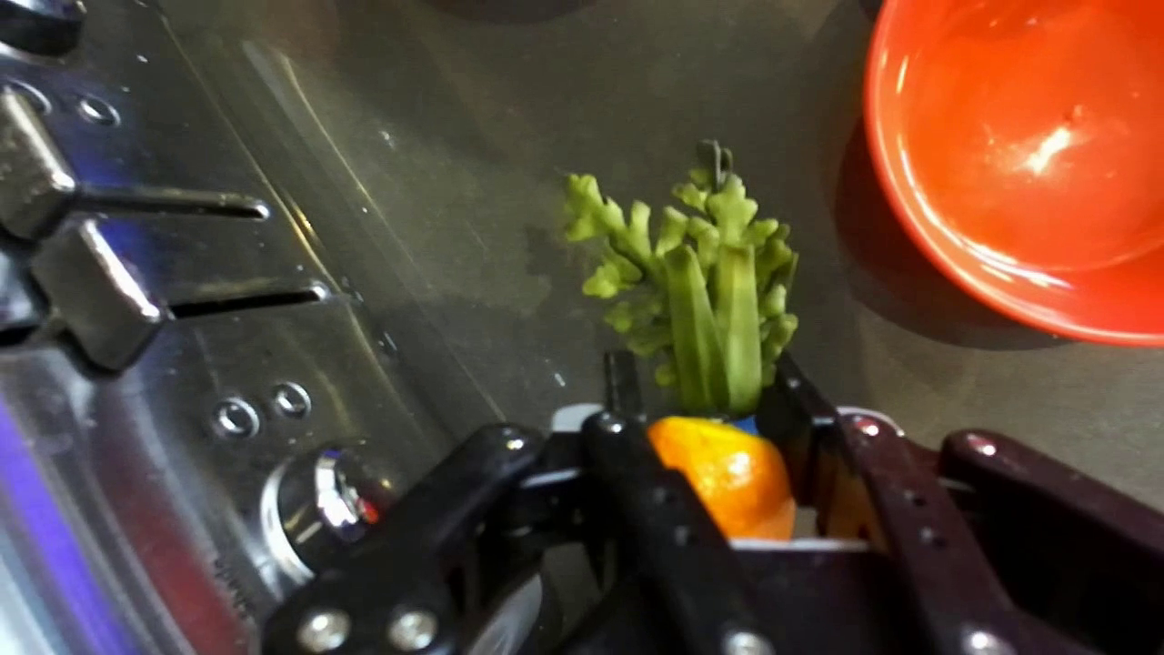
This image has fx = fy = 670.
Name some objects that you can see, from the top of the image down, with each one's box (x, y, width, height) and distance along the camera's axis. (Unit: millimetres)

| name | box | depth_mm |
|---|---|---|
| orange bowl | [865, 0, 299, 346] | 218 |
| green toy celery | [566, 144, 232, 273] | 163 |

